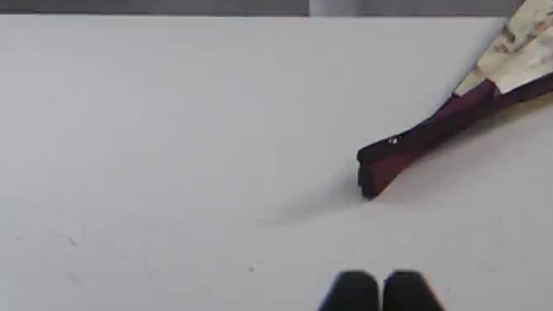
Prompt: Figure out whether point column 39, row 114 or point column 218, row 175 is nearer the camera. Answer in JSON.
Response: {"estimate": "point column 218, row 175"}

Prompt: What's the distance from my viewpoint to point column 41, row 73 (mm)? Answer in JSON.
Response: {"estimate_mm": 633}

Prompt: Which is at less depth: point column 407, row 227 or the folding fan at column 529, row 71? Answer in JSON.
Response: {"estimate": "point column 407, row 227"}

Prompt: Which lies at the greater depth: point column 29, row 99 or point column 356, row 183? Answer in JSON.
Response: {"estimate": "point column 29, row 99"}

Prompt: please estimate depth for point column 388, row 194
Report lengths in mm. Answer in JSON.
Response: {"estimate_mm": 458}

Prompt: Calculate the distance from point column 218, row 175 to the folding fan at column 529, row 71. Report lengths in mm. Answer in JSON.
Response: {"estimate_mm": 232}

